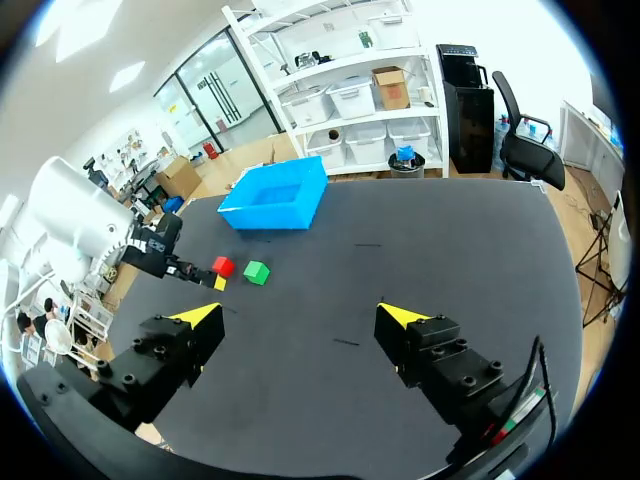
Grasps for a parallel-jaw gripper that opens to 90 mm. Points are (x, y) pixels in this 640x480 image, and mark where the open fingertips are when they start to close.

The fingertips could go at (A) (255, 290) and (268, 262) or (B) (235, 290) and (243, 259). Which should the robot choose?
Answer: A

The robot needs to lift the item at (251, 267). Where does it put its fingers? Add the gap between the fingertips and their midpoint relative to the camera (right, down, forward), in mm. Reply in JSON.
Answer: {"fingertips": [[251, 288], [265, 263]], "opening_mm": 55, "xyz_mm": [-91, 76, 375]}

